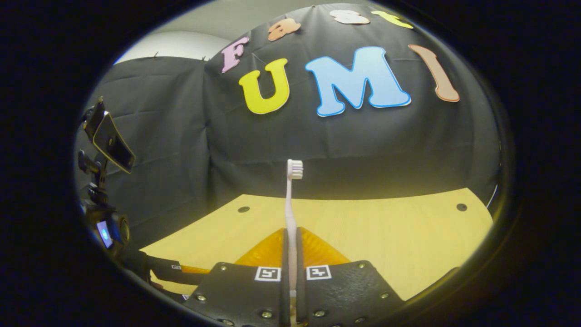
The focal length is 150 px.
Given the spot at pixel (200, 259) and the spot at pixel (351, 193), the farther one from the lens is the spot at pixel (351, 193).
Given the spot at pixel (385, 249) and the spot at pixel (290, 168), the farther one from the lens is the spot at pixel (385, 249).
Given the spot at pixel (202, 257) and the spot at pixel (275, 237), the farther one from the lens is the spot at pixel (202, 257).
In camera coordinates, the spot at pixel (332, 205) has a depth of 19.9 inches.
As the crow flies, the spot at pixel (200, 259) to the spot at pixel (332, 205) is 18.6 inches.
